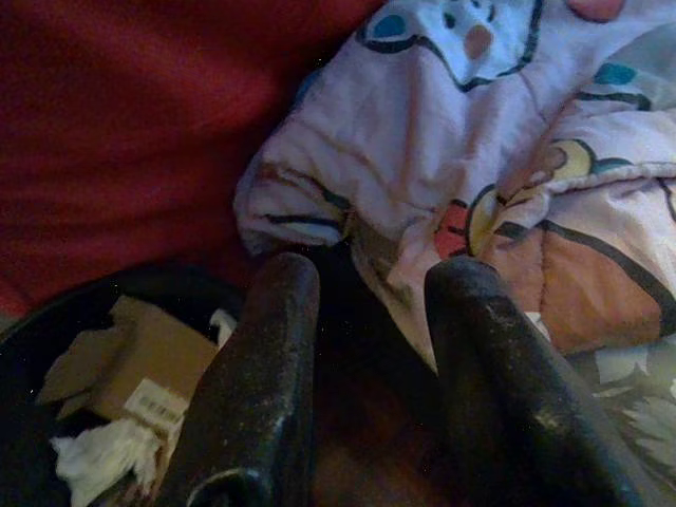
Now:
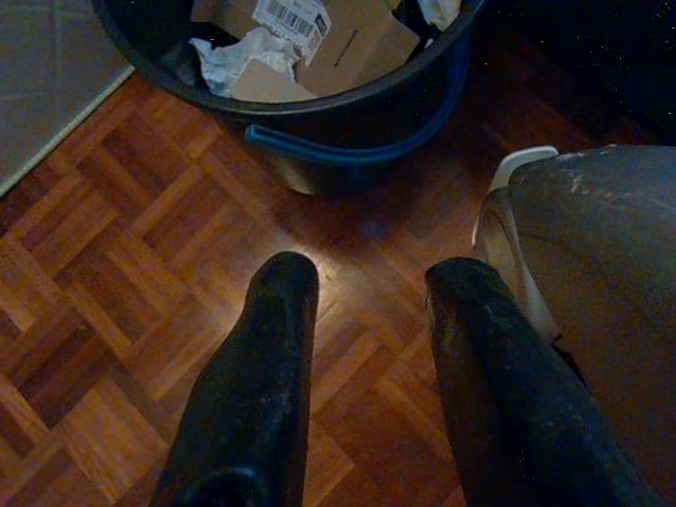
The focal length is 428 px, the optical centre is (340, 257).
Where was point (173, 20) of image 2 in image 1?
[34, 431]
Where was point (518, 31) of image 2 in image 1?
[386, 384]
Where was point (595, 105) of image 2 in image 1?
[453, 463]
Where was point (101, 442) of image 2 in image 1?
out of view
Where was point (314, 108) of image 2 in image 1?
out of view
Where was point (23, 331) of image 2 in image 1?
out of view
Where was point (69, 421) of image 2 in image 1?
out of view
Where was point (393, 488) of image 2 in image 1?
out of view
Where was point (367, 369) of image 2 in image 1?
out of view
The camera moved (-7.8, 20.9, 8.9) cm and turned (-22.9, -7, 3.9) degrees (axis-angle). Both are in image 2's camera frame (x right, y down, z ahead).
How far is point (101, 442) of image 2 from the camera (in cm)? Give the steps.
Same point in image 1: out of view, so can't triangulate
Estimated depth ~ 50.5 cm
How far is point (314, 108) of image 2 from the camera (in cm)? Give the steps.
Same point in image 1: out of view, so can't triangulate
Estimated depth ~ 24.4 cm
